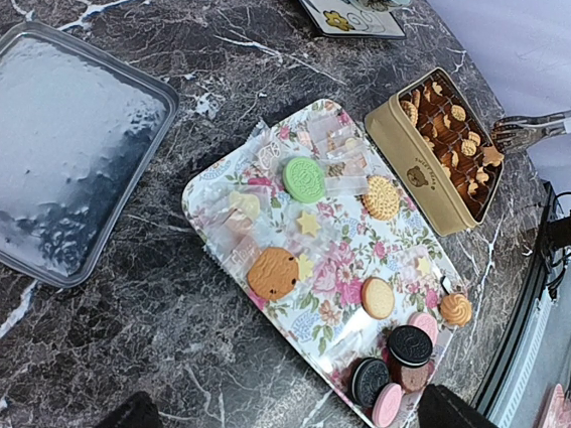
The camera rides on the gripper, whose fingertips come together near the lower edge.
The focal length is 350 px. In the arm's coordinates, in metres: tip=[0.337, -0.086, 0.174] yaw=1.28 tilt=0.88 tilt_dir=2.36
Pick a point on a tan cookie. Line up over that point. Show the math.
Tan cookie: at (273, 277)
Going straight down, the gripper lands at: (181, 369)
Gap right in the image ~ 0.067 m
Gap up in the image ~ 0.071 m
Image right, in the arm's axes = (cos(yaw), sin(yaw)) = (cos(1.28), sin(1.28)) = (0.287, 0.958)
Image up, in the arm's axes = (-sin(yaw), cos(yaw)) = (-0.958, 0.287)
Move = gap right * image right + gap up * image up = 0.067 * (0.287, 0.958) + 0.071 * (-0.958, 0.287) = (-0.049, 0.085) m
Goal = tip + move = (0.337, -0.086) + (-0.049, 0.085) = (0.288, -0.001) m
Length of the move = sqrt((-0.049)**2 + 0.085**2) = 0.098 m
Lined up before the move (within 0.02 m)? 0.098 >= 0.02, so no
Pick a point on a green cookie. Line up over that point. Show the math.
Green cookie: at (302, 173)
Going straight down, the gripper lands at: (181, 369)
Gap right in the image ~ 0.097 m
Gap up in the image ~ 0.168 m
Image right, in the arm's axes = (cos(yaw), sin(yaw)) = (cos(1.28), sin(1.28)) = (0.287, 0.958)
Image up, in the arm's axes = (-sin(yaw), cos(yaw)) = (-0.958, 0.287)
Move = gap right * image right + gap up * image up = 0.097 * (0.287, 0.958) + 0.168 * (-0.958, 0.287) = (-0.133, 0.141) m
Goal = tip + move = (0.337, -0.086) + (-0.133, 0.141) = (0.204, 0.055) m
Length of the move = sqrt((-0.133)**2 + 0.141**2) = 0.194 m
Lined up before the move (within 0.02 m)? 0.194 >= 0.02, so no
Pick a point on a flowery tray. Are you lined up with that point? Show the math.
Flowery tray: at (322, 319)
Going straight down, the gripper lands at: (181, 369)
Gap right in the image ~ 0.119 m
Gap up in the image ~ 0.040 m
Image right, in the arm's axes = (cos(yaw), sin(yaw)) = (cos(1.28), sin(1.28)) = (0.287, 0.958)
Image up, in the arm's axes = (-sin(yaw), cos(yaw)) = (-0.958, 0.287)
Move = gap right * image right + gap up * image up = 0.119 * (0.287, 0.958) + 0.040 * (-0.958, 0.287) = (-0.004, 0.125) m
Goal = tip + move = (0.337, -0.086) + (-0.004, 0.125) = (0.333, 0.039) m
Length of the move = sqrt((-0.004)**2 + 0.125**2) = 0.125 m
Lined up (within 0.02 m)? 0.125 >= 0.02, so no
